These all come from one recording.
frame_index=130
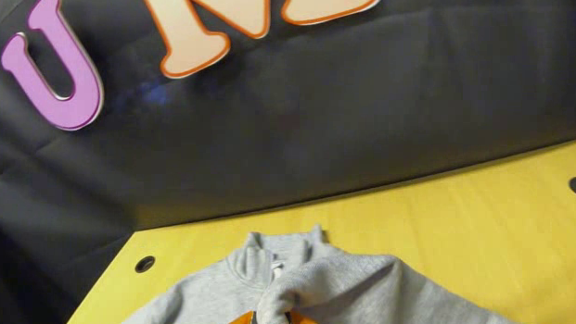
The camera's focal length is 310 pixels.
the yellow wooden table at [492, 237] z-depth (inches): 13.2
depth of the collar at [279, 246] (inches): 18.4
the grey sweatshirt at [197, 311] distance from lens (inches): 14.6
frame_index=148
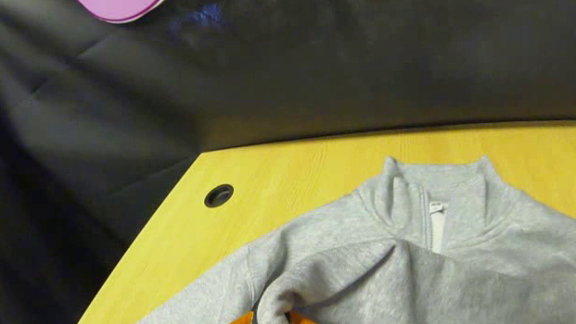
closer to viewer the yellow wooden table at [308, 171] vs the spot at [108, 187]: yellow wooden table at [308, 171]
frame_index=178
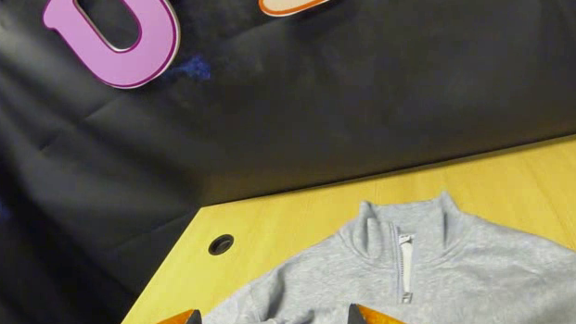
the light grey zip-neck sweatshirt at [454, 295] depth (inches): 9.4
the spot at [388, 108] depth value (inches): 16.7
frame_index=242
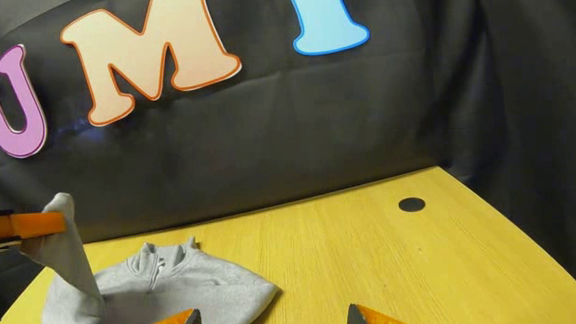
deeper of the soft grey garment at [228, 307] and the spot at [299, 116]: spot at [299, 116]
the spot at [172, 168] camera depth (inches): 25.4
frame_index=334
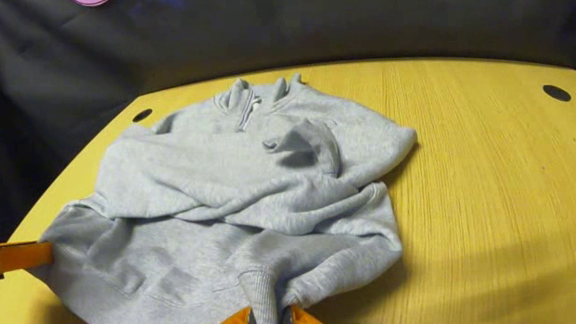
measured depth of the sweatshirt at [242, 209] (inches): 10.6
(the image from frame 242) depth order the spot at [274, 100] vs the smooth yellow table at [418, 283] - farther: spot at [274, 100]
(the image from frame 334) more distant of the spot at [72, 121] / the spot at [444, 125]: spot at [72, 121]
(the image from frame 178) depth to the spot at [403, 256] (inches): 12.5
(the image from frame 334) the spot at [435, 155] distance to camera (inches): 12.3
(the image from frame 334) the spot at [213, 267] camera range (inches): 9.4
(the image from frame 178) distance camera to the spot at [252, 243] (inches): 18.9
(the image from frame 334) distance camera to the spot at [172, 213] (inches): 11.8
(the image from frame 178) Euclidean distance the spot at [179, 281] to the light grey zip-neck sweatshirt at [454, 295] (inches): 16.8
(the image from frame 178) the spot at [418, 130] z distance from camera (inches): 17.0
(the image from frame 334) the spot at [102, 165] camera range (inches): 14.5
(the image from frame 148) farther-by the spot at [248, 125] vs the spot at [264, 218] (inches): 3.7
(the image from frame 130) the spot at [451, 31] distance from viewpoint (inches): 14.9
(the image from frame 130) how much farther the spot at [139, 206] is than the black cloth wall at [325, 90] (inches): 5.6
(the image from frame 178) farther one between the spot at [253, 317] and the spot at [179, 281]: spot at [179, 281]
